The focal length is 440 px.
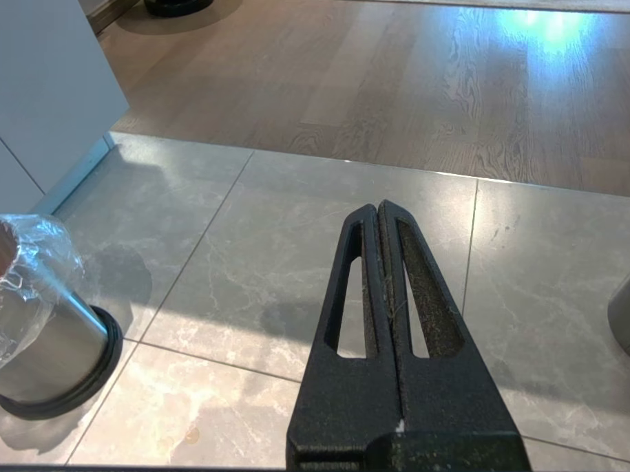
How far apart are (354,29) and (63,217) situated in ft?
3.728

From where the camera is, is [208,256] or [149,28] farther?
[149,28]

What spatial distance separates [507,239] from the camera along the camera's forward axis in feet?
2.986

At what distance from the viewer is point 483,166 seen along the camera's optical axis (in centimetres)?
106.6

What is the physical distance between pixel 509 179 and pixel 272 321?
2.131 ft

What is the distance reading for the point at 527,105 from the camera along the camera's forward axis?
1.211 metres

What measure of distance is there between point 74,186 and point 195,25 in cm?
90.3

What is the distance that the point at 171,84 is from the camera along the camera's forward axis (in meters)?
1.448

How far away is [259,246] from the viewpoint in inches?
38.43

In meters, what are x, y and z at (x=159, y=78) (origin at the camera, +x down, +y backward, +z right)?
(-0.519, -1.480, -0.510)

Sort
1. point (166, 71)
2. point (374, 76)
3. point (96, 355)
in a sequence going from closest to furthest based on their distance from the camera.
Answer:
point (96, 355) < point (374, 76) < point (166, 71)

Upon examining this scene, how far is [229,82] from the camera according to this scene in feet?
4.656

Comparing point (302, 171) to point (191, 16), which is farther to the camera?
point (191, 16)

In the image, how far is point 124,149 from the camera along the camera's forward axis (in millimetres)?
1246

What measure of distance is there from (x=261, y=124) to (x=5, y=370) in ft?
2.730

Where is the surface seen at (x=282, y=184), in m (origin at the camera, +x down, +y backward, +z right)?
(-0.124, -1.093, -0.078)

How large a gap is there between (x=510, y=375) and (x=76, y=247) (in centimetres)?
94.0

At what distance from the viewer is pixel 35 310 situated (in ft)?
2.165

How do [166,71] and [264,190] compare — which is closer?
[264,190]

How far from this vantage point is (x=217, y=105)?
134.0 cm

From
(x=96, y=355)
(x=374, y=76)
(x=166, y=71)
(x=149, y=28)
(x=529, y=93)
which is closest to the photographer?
(x=96, y=355)

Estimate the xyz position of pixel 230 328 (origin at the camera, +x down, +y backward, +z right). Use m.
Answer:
(0.179, -0.853, -0.161)

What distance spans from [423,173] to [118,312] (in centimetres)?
74.6
